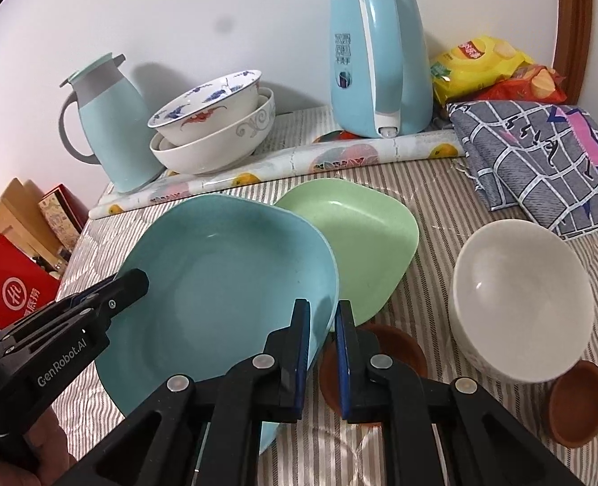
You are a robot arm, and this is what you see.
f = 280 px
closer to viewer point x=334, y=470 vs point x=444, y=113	Point x=334, y=470.
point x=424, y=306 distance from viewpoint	21 centimeters.
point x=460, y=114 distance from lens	25 centimeters.
